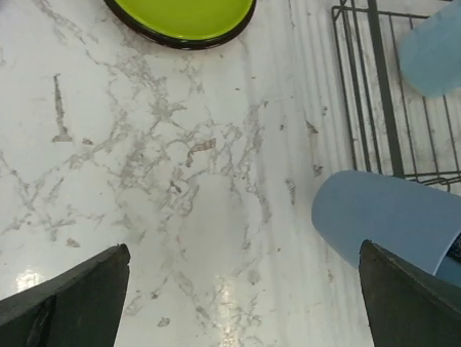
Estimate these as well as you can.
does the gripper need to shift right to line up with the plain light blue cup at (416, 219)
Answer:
yes
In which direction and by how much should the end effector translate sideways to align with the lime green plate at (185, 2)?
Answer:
left: 6 centimeters
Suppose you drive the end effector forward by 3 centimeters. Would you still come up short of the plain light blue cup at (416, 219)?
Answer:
yes
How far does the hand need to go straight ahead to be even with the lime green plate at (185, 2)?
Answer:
approximately 31 centimeters
